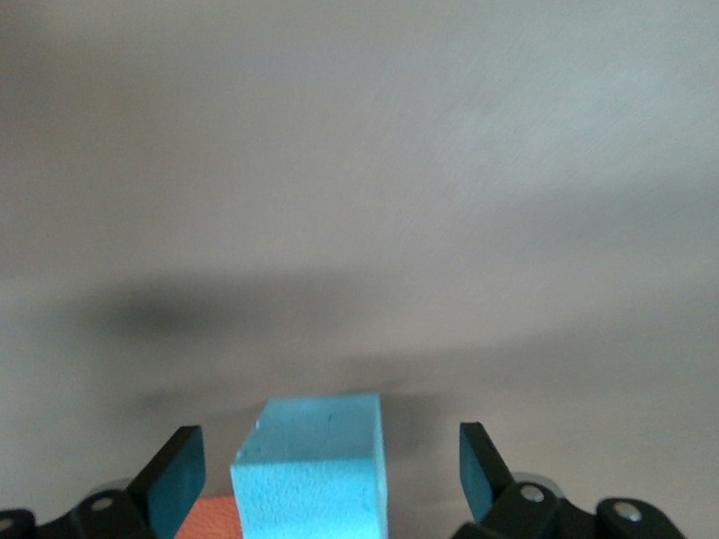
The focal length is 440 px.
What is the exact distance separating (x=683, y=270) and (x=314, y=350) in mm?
188

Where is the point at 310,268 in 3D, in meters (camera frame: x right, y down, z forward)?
(-0.026, -0.001, 0.218)

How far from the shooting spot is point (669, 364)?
0.716 ft

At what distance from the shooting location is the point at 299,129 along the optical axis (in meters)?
0.211

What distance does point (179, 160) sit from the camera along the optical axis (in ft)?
0.707

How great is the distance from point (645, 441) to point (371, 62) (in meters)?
0.237

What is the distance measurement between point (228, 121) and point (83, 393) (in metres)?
0.167

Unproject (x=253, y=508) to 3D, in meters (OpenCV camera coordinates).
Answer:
(-0.042, 0.092, 0.167)

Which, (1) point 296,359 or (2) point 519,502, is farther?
(1) point 296,359

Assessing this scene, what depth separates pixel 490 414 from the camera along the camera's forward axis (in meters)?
0.226

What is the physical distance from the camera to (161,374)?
0.232m

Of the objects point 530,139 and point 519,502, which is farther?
point 530,139

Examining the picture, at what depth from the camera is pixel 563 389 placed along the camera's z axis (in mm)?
223

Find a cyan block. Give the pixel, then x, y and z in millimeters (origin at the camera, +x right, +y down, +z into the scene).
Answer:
(312, 473), at (-19, 77, 166)

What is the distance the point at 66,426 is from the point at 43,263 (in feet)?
0.301

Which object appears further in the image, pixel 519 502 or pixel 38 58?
pixel 38 58

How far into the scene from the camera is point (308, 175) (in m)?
0.213

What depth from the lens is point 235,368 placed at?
0.747 feet
